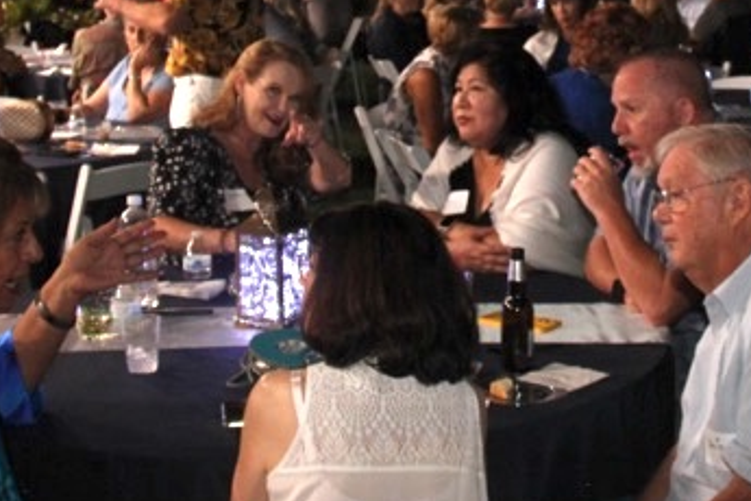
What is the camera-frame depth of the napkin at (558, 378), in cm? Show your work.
Edges: (518, 379), (608, 374)
Physical size across the line of sight ≈ 18.1 cm
Apparent size = sqrt((608 - 518)^2 + (379 - 374)^2) = 90 px
Focal length ≈ 1820 px
Depth = focal length * physical size / apparent size = 1820 * 18.1 / 90 = 366.0 cm
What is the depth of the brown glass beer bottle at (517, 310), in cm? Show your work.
Edges: (519, 247), (516, 374)
Physical size across the line of sight ≈ 26.4 cm
Apparent size = sqrt((519 - 516)^2 + (374 - 247)^2) = 127 px
Depth = focal length * physical size / apparent size = 1820 * 26.4 / 127 = 378.3 cm
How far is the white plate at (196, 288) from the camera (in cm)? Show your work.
Edges: (158, 292), (225, 289)
Physical size across the line of sight ≈ 16.3 cm
Apparent size = sqrt((225 - 158)^2 + (292 - 289)^2) = 67 px
Depth = focal length * physical size / apparent size = 1820 * 16.3 / 67 = 442.8 cm
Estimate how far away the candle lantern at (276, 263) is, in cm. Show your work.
Edges: (260, 198), (259, 327)
Physical size across the line of sight ≈ 28.8 cm
Apparent size = sqrt((260 - 259)^2 + (327 - 198)^2) = 129 px
Depth = focal length * physical size / apparent size = 1820 * 28.8 / 129 = 406.3 cm
